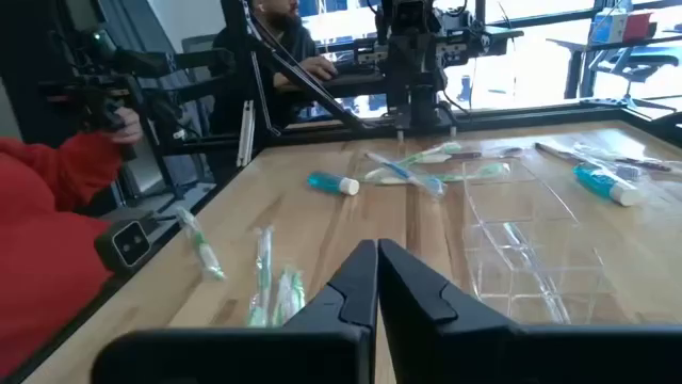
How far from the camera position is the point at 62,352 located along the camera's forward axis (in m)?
0.313

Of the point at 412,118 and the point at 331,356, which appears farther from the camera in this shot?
the point at 412,118

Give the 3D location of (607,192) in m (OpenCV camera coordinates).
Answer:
(0.317, 0.001, 0.414)

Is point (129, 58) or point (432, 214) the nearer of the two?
point (432, 214)

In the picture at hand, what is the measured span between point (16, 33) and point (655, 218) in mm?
3027

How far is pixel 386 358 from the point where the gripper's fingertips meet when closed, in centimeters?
19.4

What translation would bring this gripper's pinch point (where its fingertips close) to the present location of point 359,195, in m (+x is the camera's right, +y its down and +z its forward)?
(0.008, -0.013, 0.407)

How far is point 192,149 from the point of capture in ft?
2.736

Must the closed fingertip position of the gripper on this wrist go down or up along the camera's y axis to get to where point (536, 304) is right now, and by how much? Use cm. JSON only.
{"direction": "down", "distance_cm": 7.7}

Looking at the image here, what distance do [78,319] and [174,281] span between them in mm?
92

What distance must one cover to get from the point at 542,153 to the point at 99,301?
64.2 cm

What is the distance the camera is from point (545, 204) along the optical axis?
16.83 inches

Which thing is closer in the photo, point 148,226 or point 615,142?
point 148,226

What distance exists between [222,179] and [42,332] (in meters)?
0.358

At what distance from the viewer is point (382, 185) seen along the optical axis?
1.758ft

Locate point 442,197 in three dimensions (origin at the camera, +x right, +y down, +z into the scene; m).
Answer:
(0.132, 0.008, 0.477)

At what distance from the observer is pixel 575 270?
319mm

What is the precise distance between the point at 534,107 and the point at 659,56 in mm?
2776

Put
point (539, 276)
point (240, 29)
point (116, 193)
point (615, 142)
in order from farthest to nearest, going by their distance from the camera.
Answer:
1. point (116, 193)
2. point (240, 29)
3. point (615, 142)
4. point (539, 276)

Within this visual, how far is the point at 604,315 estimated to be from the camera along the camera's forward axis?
27.1 centimetres

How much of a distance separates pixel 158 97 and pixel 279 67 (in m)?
0.328

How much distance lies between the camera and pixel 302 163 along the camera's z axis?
2.195 ft

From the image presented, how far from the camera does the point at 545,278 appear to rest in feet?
1.034

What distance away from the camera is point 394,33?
0.561 meters

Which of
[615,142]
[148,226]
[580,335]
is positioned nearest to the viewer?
[580,335]

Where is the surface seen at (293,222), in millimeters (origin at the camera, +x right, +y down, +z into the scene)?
(-73, 41, 471)

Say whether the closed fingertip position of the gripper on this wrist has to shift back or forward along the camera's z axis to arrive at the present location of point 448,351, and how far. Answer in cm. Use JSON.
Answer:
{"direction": "back", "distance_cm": 5.8}
